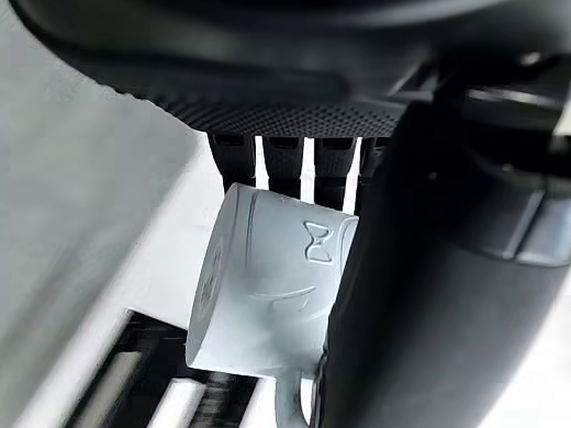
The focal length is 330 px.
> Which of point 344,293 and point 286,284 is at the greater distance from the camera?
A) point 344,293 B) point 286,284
B)
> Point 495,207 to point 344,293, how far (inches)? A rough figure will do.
1 inch
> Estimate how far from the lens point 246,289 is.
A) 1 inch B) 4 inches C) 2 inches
B)
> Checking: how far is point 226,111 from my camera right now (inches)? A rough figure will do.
3 inches
